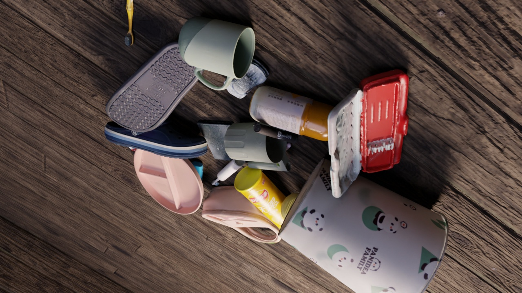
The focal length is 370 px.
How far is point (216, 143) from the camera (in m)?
0.855
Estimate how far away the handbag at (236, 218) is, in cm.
103.8
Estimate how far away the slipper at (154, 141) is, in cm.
87.3
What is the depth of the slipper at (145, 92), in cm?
76.5
